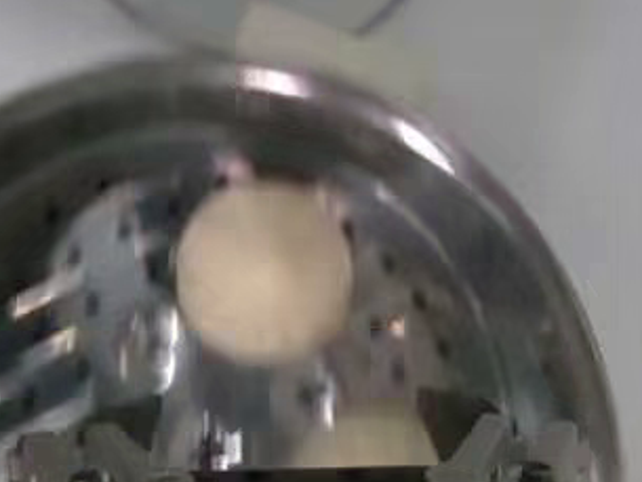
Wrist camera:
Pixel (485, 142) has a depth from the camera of 51.1 cm.
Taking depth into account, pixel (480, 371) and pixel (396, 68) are 13.6 cm apart.
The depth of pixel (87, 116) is 25.7 cm.
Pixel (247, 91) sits 25.2 cm from the camera.
